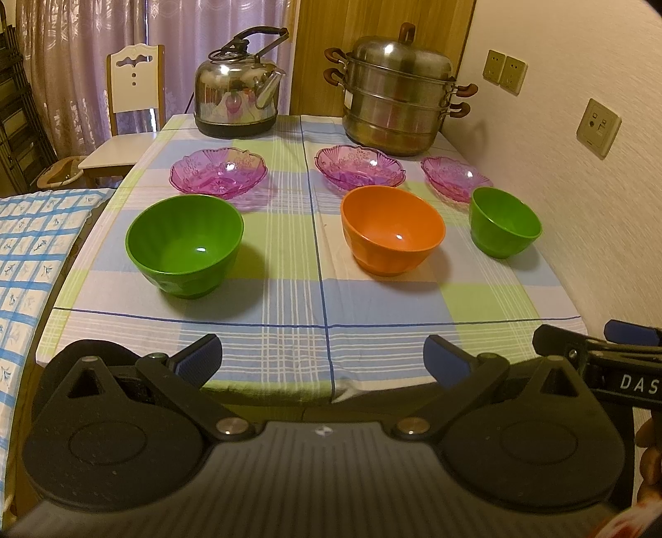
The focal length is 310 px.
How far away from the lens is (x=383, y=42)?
1.850 feet

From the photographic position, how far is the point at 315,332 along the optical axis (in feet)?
1.184

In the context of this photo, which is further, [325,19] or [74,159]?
[74,159]

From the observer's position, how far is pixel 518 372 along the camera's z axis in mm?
79

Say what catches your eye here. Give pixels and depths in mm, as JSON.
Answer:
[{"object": "chair", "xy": [133, 108], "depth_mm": 1353}, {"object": "orange bowl", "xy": [392, 230], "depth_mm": 477}, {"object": "steamer pot", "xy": [397, 91], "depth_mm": 599}, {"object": "kettle", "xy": [238, 99], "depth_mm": 637}]

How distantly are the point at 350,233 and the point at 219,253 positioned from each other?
0.174m

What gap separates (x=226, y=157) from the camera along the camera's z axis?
1.886 feet

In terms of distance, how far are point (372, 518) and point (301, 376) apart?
11.72 inches

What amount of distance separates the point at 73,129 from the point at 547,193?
2437 millimetres

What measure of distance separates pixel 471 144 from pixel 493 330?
0.614 metres

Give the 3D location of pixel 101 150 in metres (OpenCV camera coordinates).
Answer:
(-1.218, -0.617, 1.294)

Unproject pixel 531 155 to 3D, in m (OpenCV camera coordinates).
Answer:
(0.461, -0.238, 0.544)

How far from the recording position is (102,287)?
0.354m

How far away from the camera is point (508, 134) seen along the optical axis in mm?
610

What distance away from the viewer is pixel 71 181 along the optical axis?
1.333 metres

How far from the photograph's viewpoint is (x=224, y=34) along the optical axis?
1270mm

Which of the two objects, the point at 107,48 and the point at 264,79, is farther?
the point at 107,48

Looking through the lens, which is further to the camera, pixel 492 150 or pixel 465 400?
pixel 492 150
